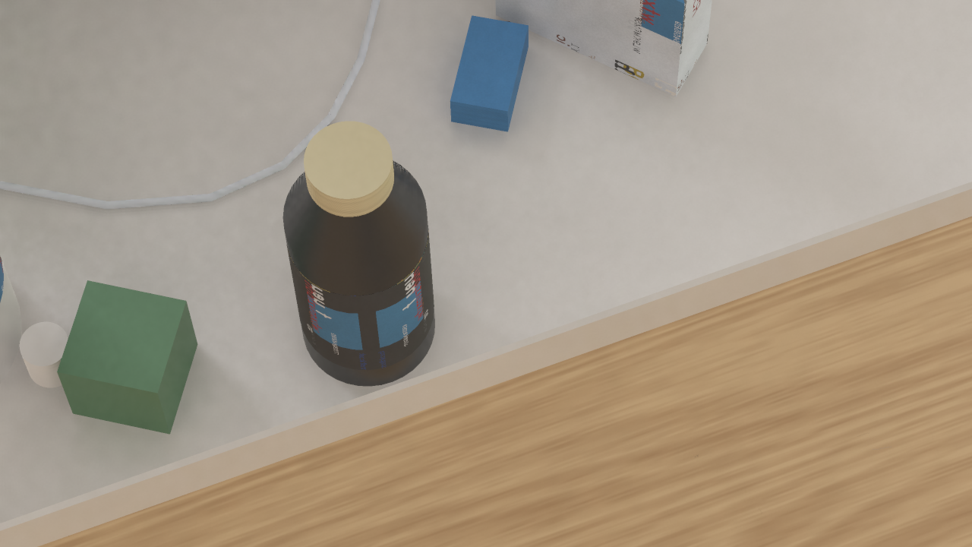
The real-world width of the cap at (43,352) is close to 1.6 centimeters.
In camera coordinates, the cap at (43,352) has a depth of 101.1 centimeters.
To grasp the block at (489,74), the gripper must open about 2.5 centimeters.
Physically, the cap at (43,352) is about 2.4 centimeters in length.
